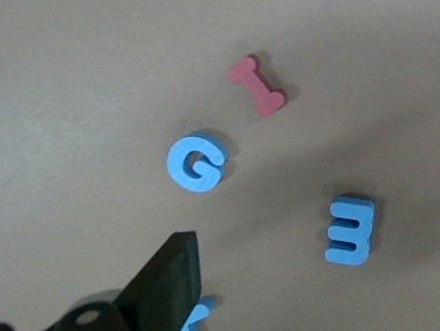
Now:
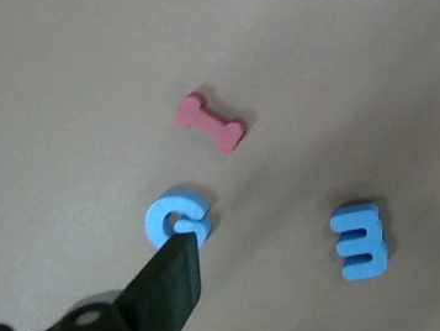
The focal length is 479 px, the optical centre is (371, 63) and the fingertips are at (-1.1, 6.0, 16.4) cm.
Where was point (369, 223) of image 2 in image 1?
[363, 217]
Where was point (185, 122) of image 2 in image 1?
[235, 78]
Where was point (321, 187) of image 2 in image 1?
[330, 174]
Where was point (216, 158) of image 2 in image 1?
[251, 118]
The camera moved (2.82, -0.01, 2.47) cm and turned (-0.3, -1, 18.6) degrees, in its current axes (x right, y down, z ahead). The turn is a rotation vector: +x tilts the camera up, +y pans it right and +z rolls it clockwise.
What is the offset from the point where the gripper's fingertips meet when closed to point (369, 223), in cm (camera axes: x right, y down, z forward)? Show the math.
Match in image 1: (363, 217)
Lens distortion: small
Without the rotation = (363, 217) rotated by (0.3, 1, -18.6) degrees = (420, 208)
Disparity in x = 420 - 369 = 51 px
Pixels from centre = 420 - 371 = 49 px
Depth = (focal length * move right - pixels from centre * move ahead) / disparity = (479 * 2.82 - 49 * 2.47) / 51 = (1350.78 - 121.03) / 51 = 1229.75 / 51 = 24.1 cm
Right of the camera = (x - centre x) * depth / focal length = (369 - 371) * 24.1 / 479 = -0.1 cm
Down from the camera = (y - centre y) * depth / focal length = (223 - 63) * 24.1 / 479 = 8.1 cm
Offset = (right, down, depth) - fingertips = (-0.1, 8.1, 24.1) - (-1.1, 6.0, 16.4) = (1.0, 2.1, 7.7) cm
Is that point where the fingertips would close? no
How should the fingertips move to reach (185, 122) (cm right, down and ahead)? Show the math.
Match in image 1: (235, 78)
Lens distortion: small
Without the rotation = (235, 78) rotated by (0.3, 1, -18.6) degrees = (255, 117)
Disparity in x = 255 - 185 = 70 px
Pixels from centre = 255 - 371 = -116 px
Depth = (focal length * move right - pixels from centre * move ahead) / disparity = (479 * 2.82 - (-116) * 2.47) / 70 = (1350.78 - (-286.52)) / 70 = 1637.3 / 70 = 23.4 cm
Right of the camera = (x - centre x) * depth / focal length = (185 - 371) * 23.4 / 479 = -9.1 cm
Down from the camera = (y - centre y) * depth / focal length = (122 - 63) * 23.4 / 479 = 2.9 cm
Offset = (right, down, depth) - fingertips = (-9.1, 2.9, 23.4) - (-1.1, 6.0, 16.4) = (-8.0, -3.1, 7.0) cm
Is that point where the fingertips would close? no
